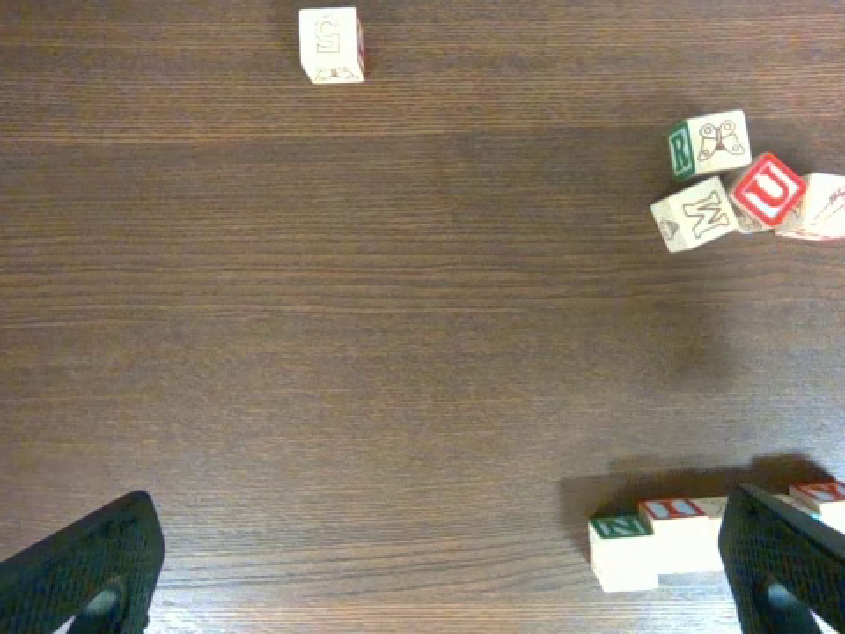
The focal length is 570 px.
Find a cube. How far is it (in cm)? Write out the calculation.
Position in the image: (331, 43)
Endpoints: (300, 44), (363, 44)
Size in pixels = 363 − 300 = 63 px
Actual size ≈ 3.4 cm
Distance = focal length × actual size ÷ size in pixels = 570 × 3.4 ÷ 63 = 30.8 cm
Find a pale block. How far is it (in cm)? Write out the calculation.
Position in the image: (692, 213)
Endpoints: (684, 191), (705, 241)
Size in pixels = √((705 − 684)² + (241 − 191)²) = 54 px
Actual size ≈ 2.9 cm
Distance = focal length × actual size ÷ size in pixels = 570 × 2.9 ÷ 54 = 30.6 cm
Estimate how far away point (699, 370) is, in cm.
33.8
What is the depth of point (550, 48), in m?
0.331
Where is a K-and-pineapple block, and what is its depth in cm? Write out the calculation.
Position in the image: (824, 219)
Endpoints: (816, 241), (825, 174)
Size in pixels = √((825 − 816)² + (241 − 174)²) = 68 px
Actual size ≈ 3.5 cm
Distance = focal length × actual size ÷ size in pixels = 570 × 3.5 ÷ 68 = 29.3 cm
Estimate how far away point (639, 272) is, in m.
0.336
